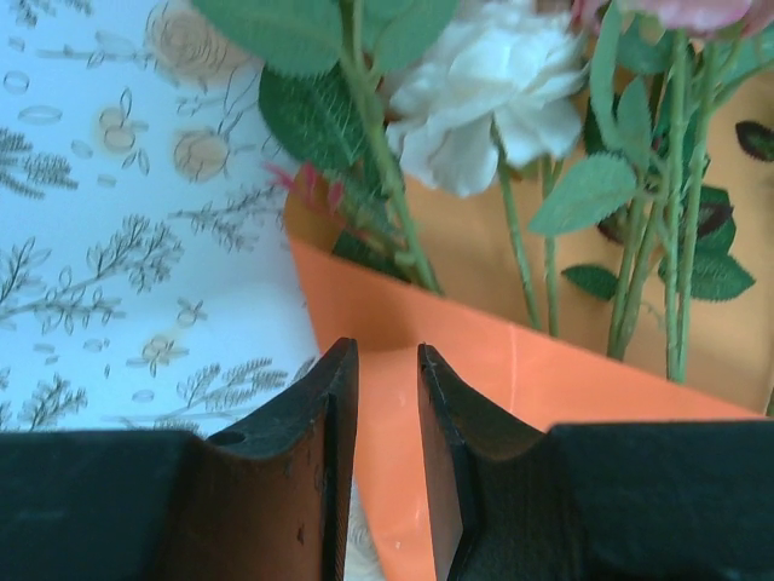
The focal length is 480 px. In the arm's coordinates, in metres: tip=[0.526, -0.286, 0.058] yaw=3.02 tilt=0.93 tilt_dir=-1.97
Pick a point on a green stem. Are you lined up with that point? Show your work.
Green stem: pixel (705, 84)
Where the gripper would land if lowered vertically: (367, 345)
Error right in the picture ≈ 0.108 m
Error up in the picture ≈ 0.090 m
Picture right, in the arm's axes = (cos(yaw), sin(yaw)) = (cos(3.02), sin(3.02)) = (-0.993, 0.121)
Picture up, in the arm's axes = (-sin(yaw), cos(yaw)) = (-0.121, -0.993)
Move = error right * picture right + error up * picture up = 0.108 * (-0.993, 0.121) + 0.090 * (-0.121, -0.993) = (-0.118, -0.076) m
Target = tip + move = (0.526, -0.286) + (-0.118, -0.076) = (0.408, -0.362) m
Distance to move = sqrt((-0.118)^2 + (-0.076)^2) = 0.140 m
Lined up (within 0.02 m)? 0.140 >= 0.02, so no
